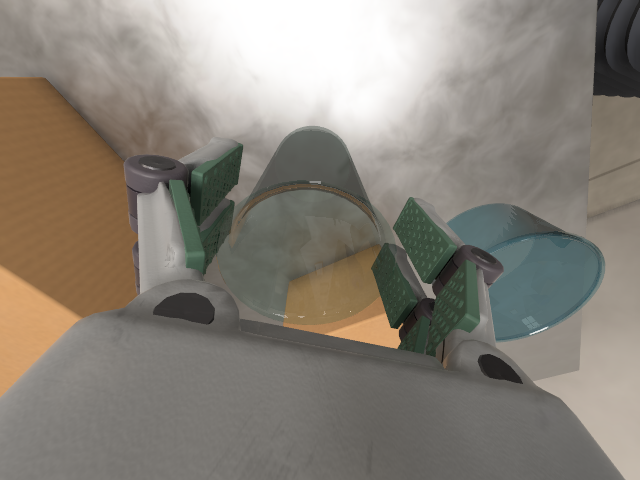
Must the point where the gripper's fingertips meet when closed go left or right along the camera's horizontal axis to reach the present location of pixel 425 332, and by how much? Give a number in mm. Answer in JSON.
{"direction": "right", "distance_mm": 42}

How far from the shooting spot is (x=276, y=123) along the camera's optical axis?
360 mm

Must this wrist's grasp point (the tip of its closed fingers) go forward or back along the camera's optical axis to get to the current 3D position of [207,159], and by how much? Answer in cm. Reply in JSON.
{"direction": "back", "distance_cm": 4.1}

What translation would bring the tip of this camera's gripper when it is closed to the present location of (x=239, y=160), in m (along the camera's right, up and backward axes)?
(-0.036, 0.029, 0.010)

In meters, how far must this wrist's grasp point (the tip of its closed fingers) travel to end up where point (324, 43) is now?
0.298

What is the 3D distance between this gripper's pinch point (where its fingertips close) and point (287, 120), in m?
0.284

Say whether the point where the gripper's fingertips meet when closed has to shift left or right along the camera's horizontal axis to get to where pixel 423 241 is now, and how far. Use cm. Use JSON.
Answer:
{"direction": "right", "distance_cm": 4.7}

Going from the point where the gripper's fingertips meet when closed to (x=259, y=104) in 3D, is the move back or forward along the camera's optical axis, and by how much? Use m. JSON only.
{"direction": "forward", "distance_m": 0.218}

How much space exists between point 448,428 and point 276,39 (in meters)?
0.393

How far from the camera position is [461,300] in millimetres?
68

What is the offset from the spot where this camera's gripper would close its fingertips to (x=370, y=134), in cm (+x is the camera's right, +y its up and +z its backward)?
(7.6, 14.6, -24.0)

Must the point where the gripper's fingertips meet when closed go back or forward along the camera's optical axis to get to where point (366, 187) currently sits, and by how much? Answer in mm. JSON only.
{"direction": "forward", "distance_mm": 284}

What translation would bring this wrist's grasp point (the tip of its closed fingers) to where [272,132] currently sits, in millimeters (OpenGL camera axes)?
(-67, 148, -237)

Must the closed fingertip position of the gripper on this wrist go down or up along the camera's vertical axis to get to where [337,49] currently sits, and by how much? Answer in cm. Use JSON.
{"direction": "up", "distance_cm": 23.0}

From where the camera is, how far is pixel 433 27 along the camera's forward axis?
0.304m

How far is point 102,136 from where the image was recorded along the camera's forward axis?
36.7cm

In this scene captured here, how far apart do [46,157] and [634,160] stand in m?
2.116

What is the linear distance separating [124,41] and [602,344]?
1638mm

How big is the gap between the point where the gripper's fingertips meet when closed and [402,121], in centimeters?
30.6

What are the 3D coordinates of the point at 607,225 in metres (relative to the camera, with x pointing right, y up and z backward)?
(1.516, 0.076, -1.329)
